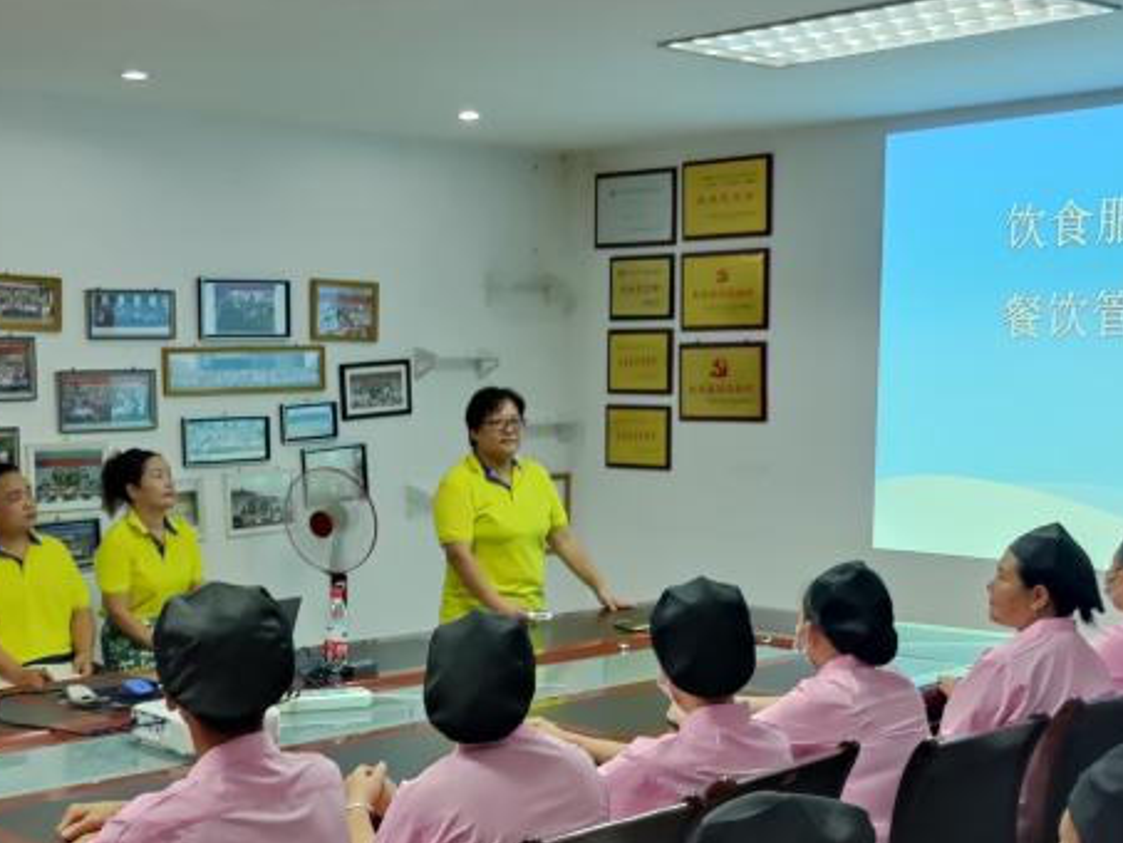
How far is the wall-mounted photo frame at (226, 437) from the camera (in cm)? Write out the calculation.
Edge pixels: (180, 443), (271, 437)
Physical span: about 38.7 cm
Span in the image = sqrt((271 - 180)^2 + (443 - 437)^2) = 91 px
Focal length: about 1630 px
Depth = focal length * physical span / span in the image = 1630 * 38.7 / 91 = 693.2 cm
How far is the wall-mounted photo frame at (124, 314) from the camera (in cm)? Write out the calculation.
Edge pixels: (84, 313), (177, 313)
Physical span: about 37.7 cm
Span in the image = 177 - 84 = 93 px
Depth = focal length * physical span / span in the image = 1630 * 37.7 / 93 = 660.8 cm
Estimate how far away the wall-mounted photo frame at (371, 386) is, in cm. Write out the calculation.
Edge pixels: (339, 389), (413, 389)
Physical span: about 34.2 cm
Span in the image = 413 - 339 = 74 px
Depth = focal length * physical span / span in the image = 1630 * 34.2 / 74 = 753.3 cm
